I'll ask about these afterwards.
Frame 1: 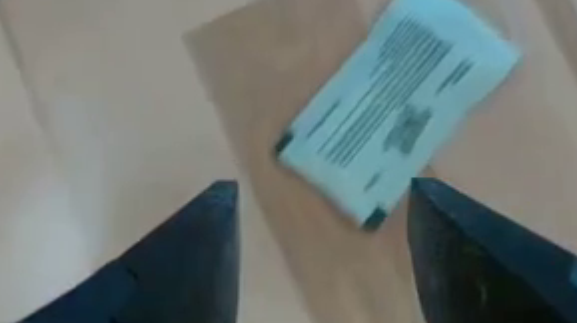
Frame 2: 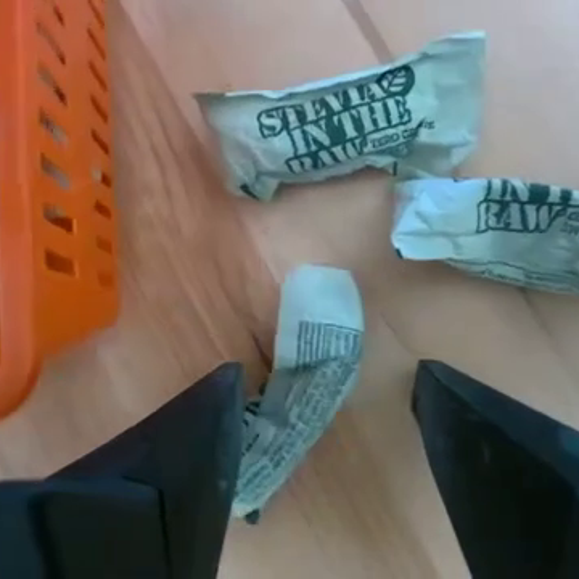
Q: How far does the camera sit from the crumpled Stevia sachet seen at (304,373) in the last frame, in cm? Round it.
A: approximately 10 centimetres
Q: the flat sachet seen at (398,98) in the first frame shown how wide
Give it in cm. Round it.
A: approximately 3 centimetres
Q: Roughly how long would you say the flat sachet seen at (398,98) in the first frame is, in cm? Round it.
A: approximately 6 centimetres
